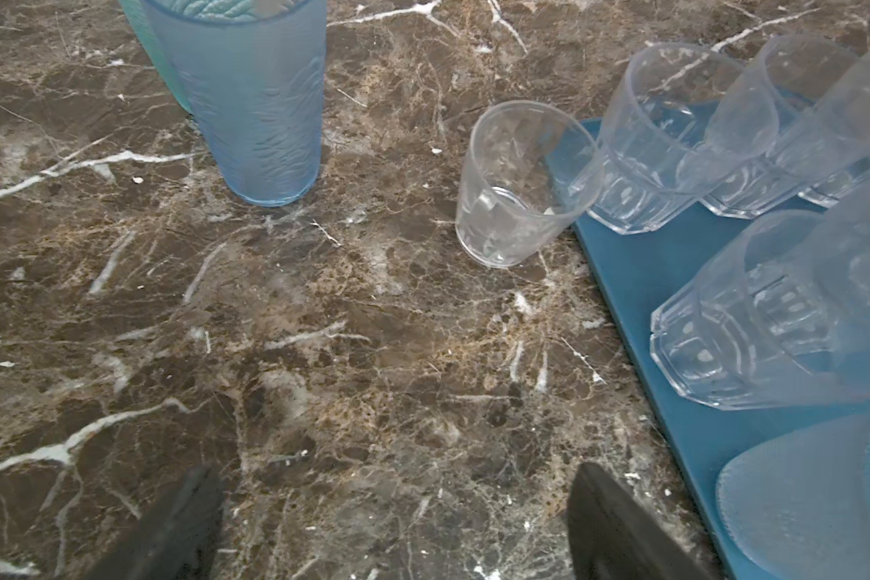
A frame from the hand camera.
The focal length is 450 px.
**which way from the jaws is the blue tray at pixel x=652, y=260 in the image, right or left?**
right

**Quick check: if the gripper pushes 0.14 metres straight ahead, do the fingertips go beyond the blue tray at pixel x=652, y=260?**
No

